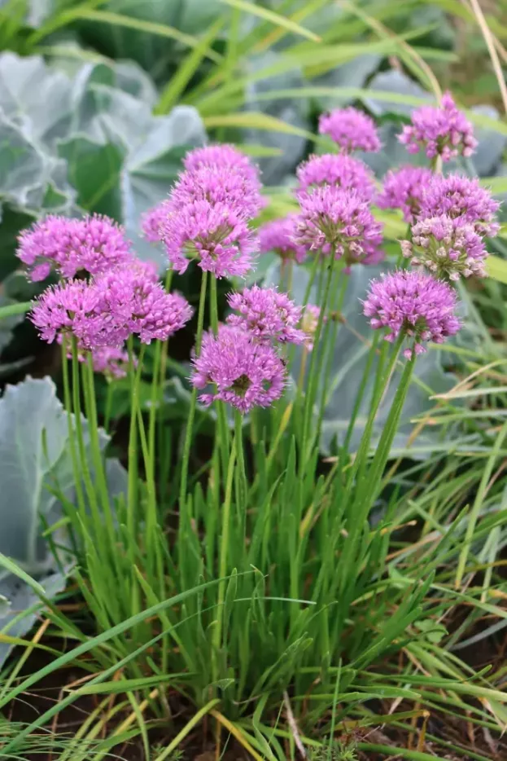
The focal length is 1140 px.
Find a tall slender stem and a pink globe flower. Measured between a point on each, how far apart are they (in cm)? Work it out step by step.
Tall slender stem: at (193, 399), depth ≈ 64.4 cm
Pink globe flower: at (413, 309), depth ≈ 59.2 cm
Difference across the image ≈ 12.6 cm
Depth difference = 64.4 − 59.2 = 5.2 cm
Total distance = √(difference across the image² + depth difference²) = √(12.6² + 5.2²) = 13.6 cm
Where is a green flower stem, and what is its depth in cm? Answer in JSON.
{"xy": [223, 559], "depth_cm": 66.0}
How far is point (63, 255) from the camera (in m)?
0.659
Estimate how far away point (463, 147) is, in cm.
72.6
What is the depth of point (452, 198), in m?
0.624
